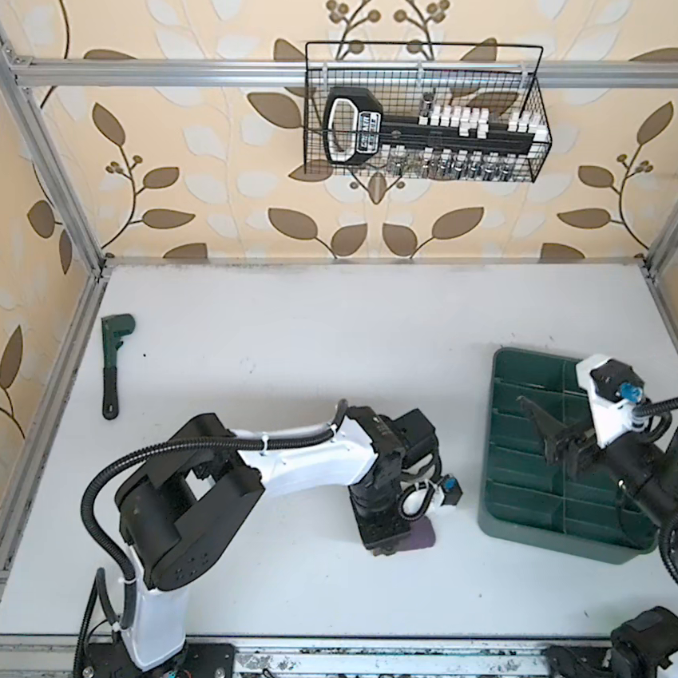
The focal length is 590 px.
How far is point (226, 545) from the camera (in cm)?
50.6
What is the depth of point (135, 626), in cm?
59.1
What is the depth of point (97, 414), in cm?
100.4
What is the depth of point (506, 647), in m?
0.78
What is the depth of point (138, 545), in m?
0.50
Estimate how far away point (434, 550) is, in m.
0.85
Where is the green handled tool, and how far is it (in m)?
(109, 367), 1.053 m
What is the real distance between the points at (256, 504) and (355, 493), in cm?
27.3
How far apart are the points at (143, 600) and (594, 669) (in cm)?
56.5
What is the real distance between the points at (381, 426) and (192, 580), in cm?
26.3
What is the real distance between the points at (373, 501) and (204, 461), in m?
0.29
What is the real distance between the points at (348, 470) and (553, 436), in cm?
21.8
